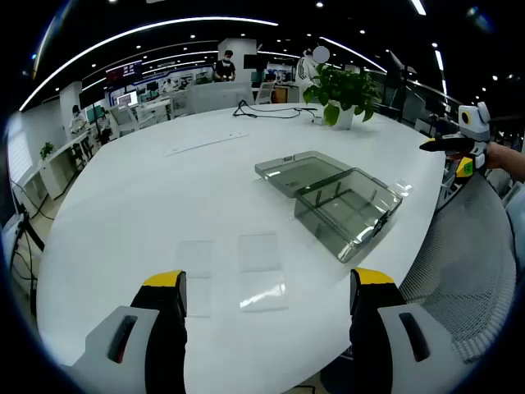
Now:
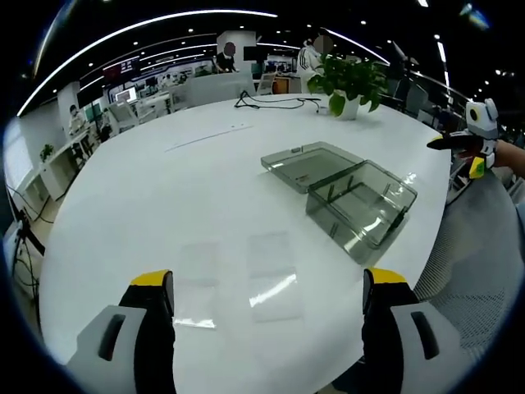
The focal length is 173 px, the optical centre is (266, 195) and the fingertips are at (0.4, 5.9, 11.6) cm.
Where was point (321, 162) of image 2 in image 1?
[311, 169]
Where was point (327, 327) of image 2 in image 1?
[313, 321]
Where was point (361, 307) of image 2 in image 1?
[348, 306]
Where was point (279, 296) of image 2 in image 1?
[267, 290]
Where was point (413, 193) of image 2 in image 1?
[399, 198]
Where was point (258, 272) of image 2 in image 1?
[248, 268]
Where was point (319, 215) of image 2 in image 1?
[306, 218]
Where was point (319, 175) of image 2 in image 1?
[308, 181]
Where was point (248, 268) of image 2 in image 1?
[238, 264]
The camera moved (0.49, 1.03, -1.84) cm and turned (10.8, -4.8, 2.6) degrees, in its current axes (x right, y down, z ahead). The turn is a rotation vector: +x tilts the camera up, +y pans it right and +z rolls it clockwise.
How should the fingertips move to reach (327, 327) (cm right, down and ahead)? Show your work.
Same point in image 1: (313, 321)
Lens distortion: too large to triangulate
Estimated depth ≈ 12.5 cm
Right of the camera ≈ 5.9 cm
Down from the camera ≈ 12.8 cm
From the fingertips = (right, down, depth) − fingertips = (5.9, 12.8, 12.5) − (0.4, 5.9, 11.6) = (5.5, 6.9, 0.9) cm
Between the fingers? no
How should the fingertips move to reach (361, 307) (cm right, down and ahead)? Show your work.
Same point in image 1: (348, 306)
Lens distortion: too large to triangulate
Estimated depth ≈ 13.5 cm
Right of the camera ≈ 10.0 cm
Down from the camera ≈ 11.8 cm
From the fingertips = (right, down, depth) − fingertips = (10.0, 11.8, 13.5) − (0.4, 5.9, 11.6) = (9.6, 5.9, 1.9) cm
Between the fingers? no
